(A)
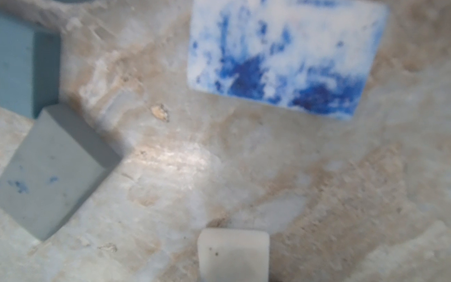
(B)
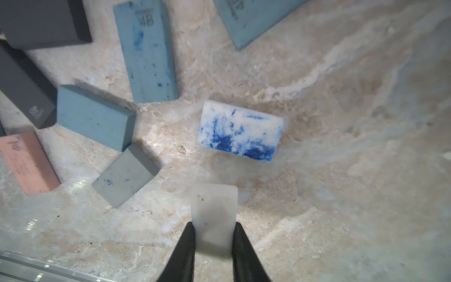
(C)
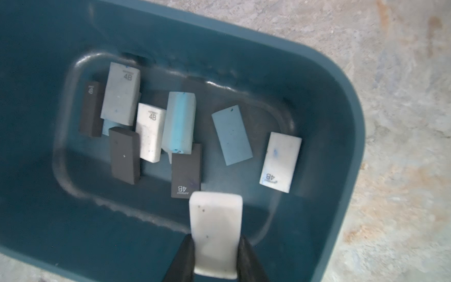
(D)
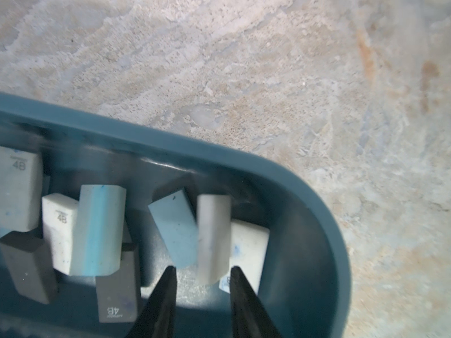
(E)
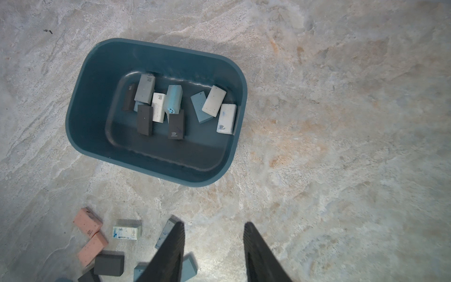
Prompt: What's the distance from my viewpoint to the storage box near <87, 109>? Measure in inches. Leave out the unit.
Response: 9.8

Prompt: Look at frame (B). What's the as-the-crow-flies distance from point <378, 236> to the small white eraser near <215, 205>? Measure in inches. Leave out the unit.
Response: 4.7

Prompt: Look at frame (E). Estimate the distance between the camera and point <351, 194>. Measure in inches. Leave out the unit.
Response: 9.1

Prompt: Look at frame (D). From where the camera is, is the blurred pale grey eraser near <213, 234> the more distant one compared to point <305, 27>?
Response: nope

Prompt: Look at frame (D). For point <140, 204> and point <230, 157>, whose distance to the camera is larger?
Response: point <140, 204>

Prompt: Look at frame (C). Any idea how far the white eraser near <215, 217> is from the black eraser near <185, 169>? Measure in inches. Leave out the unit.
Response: 2.7

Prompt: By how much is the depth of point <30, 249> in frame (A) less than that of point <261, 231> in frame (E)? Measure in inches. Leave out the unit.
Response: 5.1

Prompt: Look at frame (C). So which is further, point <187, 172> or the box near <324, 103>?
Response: point <187, 172>

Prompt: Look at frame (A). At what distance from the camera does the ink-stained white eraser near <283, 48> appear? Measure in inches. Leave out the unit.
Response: 2.3

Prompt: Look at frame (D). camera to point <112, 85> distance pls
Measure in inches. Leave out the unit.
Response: 4.6

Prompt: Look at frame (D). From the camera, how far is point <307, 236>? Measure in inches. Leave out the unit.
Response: 3.3

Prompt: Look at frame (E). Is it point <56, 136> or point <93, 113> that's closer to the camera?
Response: point <93, 113>

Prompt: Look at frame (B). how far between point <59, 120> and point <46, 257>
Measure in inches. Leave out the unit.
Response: 6.3

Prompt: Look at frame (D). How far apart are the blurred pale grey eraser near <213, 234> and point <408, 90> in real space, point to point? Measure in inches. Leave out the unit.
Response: 6.1

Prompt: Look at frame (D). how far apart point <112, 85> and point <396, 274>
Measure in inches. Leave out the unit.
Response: 9.3

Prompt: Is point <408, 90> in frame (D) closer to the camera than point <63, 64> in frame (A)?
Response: nope

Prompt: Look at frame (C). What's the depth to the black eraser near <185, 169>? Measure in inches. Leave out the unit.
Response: 5.6

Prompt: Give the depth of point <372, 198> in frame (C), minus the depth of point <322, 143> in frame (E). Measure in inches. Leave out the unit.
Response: -3.1

